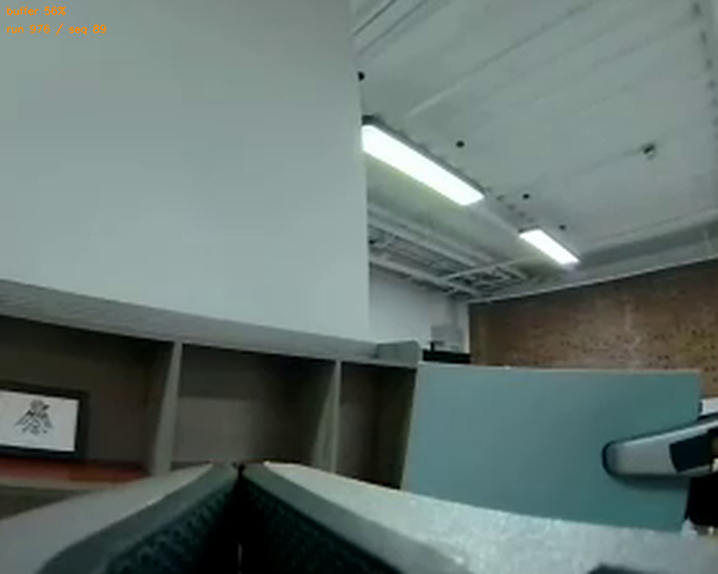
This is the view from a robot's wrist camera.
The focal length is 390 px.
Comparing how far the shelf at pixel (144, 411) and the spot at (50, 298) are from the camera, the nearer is the spot at (50, 298).
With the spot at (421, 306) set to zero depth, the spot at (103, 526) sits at -553.8 centimetres.
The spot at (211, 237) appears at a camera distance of 70.7 centimetres.
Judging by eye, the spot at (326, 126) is 102.5 centimetres from the camera.
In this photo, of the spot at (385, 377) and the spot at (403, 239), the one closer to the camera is the spot at (385, 377).
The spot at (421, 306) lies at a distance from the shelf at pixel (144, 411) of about 520.4 centimetres.
